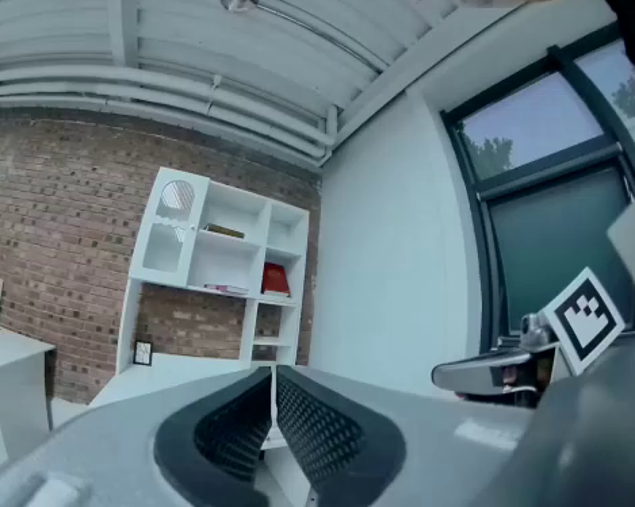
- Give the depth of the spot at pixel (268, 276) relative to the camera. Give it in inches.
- The depth is 51.8 in.
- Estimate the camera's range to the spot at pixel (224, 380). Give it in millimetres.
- The spot at pixel (224, 380) sits about 82 mm away.
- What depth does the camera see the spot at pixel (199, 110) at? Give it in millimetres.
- About 1161 mm.
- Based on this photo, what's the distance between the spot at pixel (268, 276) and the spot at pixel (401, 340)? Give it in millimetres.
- Approximately 887 mm.
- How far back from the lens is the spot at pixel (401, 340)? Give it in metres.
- Roughly 1.051 m.
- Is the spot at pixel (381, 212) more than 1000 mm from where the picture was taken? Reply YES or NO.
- YES.
